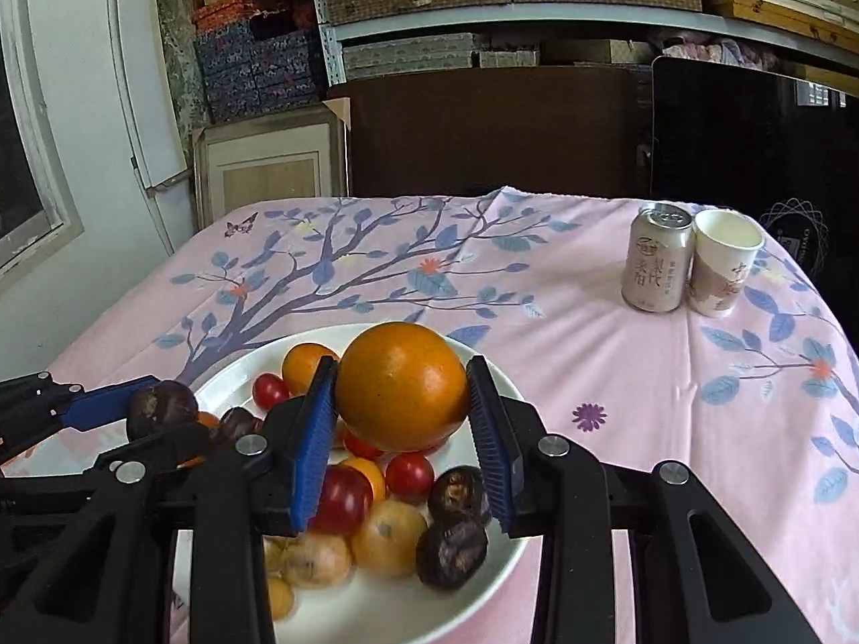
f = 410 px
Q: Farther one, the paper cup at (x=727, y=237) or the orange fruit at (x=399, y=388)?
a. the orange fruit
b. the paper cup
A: b
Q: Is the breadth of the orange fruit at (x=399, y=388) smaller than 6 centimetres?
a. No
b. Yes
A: b
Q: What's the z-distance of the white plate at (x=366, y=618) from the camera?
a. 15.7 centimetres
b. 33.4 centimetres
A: a
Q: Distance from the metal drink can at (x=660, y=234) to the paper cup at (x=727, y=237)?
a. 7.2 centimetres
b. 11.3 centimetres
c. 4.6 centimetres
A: a
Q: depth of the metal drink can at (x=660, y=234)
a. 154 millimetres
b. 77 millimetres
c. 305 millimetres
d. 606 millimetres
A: c
